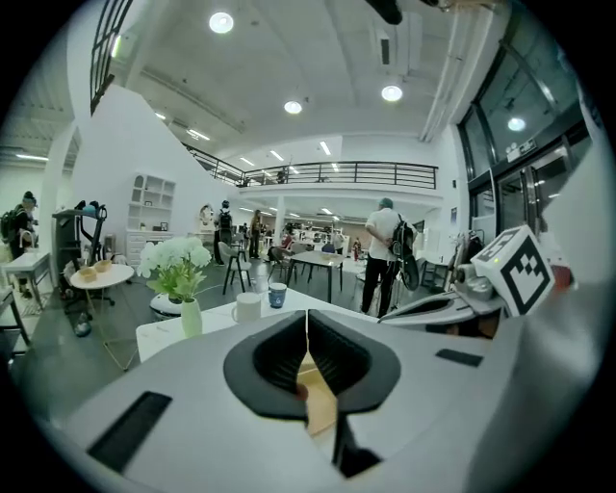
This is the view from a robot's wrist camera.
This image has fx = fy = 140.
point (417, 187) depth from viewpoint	349 centimetres
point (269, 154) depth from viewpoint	518 centimetres
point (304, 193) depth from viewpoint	477 centimetres
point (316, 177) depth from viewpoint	471 centimetres
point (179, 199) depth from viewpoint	270 centimetres
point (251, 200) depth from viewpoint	554 centimetres
